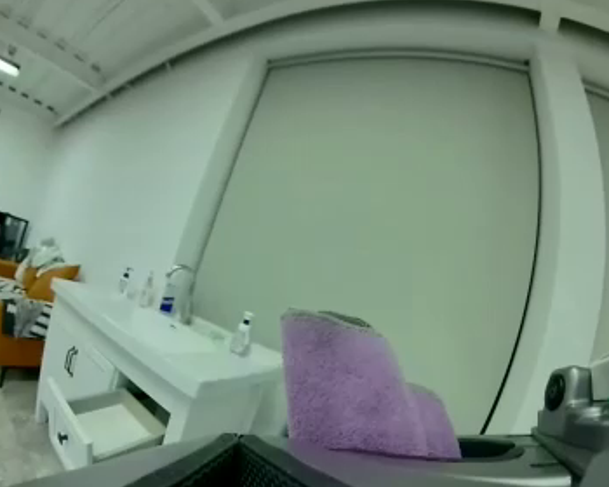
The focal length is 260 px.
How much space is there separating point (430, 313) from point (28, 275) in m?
2.937

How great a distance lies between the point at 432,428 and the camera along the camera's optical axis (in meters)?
0.110

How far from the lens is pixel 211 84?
5.503 ft

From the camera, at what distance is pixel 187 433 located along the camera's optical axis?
48.5 cm

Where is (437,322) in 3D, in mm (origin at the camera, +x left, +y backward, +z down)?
(-525, -981, 282)

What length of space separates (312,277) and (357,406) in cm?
107.6

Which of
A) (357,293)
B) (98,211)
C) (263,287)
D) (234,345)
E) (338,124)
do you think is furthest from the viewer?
(98,211)

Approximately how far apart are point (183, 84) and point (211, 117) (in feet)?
2.159

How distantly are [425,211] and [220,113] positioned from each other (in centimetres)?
123.8

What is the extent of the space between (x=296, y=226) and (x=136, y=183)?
1223 millimetres

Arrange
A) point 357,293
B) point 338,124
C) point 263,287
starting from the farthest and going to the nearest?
point 338,124
point 263,287
point 357,293

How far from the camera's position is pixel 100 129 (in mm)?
2293

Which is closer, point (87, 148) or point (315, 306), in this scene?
point (315, 306)

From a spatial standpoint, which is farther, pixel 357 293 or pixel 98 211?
pixel 98 211

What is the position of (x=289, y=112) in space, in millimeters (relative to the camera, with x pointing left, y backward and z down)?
(63, -1564, -782)

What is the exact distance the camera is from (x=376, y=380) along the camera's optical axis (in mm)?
118

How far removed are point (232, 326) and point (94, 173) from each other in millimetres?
2088

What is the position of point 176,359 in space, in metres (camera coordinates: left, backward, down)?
(0.316, -0.561, 0.286)

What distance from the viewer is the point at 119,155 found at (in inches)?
74.25

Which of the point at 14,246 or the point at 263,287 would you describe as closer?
the point at 263,287

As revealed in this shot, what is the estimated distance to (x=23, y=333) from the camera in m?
0.846

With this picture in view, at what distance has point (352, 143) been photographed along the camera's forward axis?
1.355m

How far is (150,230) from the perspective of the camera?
140.7 cm
